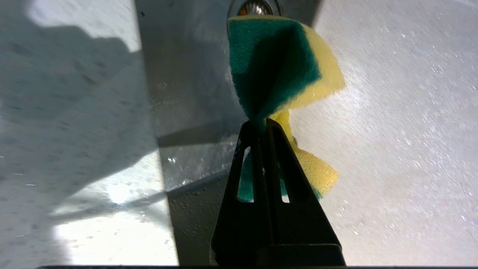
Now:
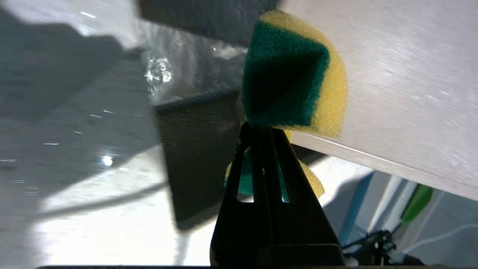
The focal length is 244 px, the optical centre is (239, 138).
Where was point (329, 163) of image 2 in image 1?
hidden
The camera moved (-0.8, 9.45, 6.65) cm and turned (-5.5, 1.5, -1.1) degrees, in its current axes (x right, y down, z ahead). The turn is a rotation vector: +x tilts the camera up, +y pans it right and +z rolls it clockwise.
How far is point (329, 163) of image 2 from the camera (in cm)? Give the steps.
Match in image 1: hidden, so can't triangulate
Estimated depth ≈ 30.3 cm
